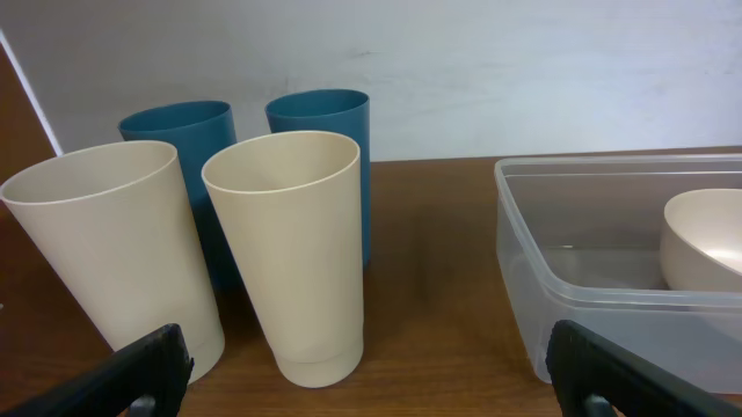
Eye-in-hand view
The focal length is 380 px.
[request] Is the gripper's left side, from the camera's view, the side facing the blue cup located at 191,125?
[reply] yes
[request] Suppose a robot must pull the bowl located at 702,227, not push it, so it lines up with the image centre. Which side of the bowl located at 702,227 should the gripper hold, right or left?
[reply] left
